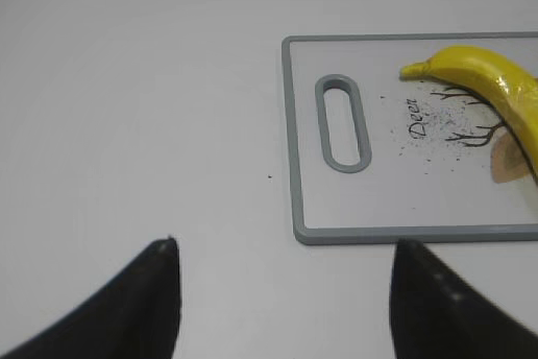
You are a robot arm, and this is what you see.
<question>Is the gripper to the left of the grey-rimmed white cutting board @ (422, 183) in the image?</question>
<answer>yes</answer>
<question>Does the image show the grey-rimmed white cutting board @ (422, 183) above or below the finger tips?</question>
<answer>above</answer>
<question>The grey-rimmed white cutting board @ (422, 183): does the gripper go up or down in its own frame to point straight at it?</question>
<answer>down</answer>
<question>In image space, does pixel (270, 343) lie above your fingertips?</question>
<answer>no</answer>
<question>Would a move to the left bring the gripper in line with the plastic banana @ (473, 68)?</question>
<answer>no</answer>
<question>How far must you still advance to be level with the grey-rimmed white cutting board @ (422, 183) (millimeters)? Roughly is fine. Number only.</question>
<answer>260</answer>
